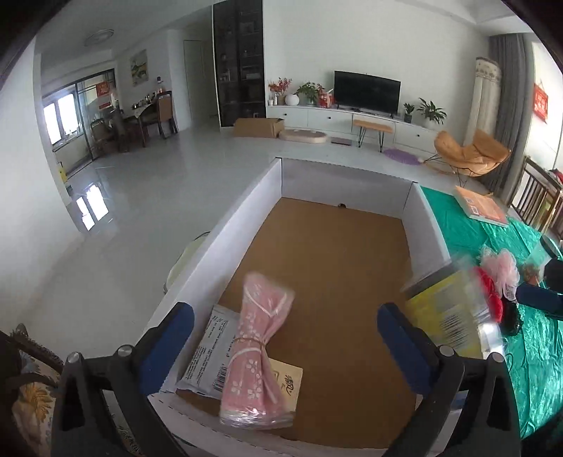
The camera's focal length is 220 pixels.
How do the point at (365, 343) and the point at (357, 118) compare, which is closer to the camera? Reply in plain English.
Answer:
The point at (365, 343) is closer.
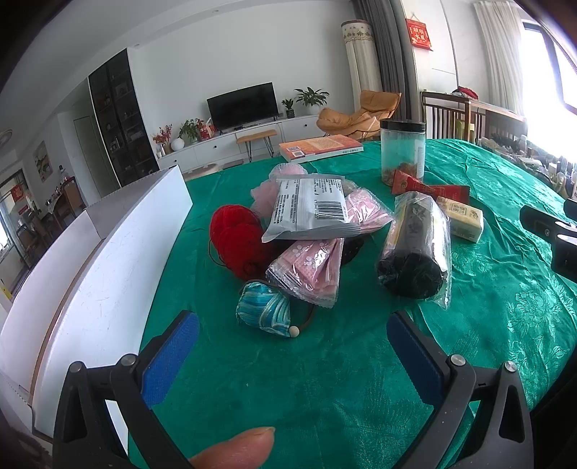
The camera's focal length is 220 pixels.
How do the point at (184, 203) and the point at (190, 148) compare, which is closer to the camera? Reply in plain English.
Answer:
The point at (184, 203) is closer.
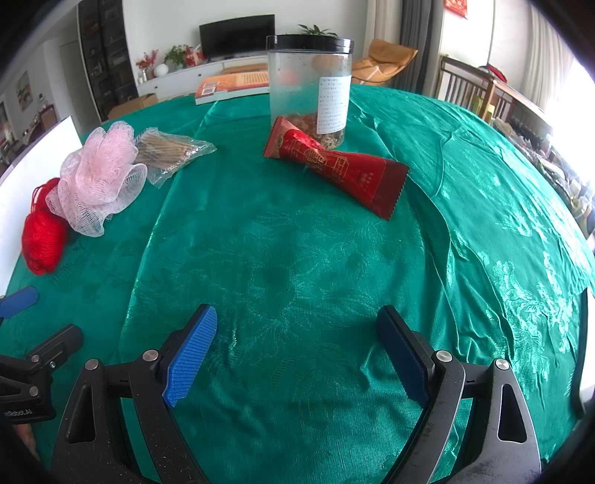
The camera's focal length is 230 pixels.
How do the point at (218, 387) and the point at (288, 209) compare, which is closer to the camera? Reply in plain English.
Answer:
The point at (218, 387) is closer.
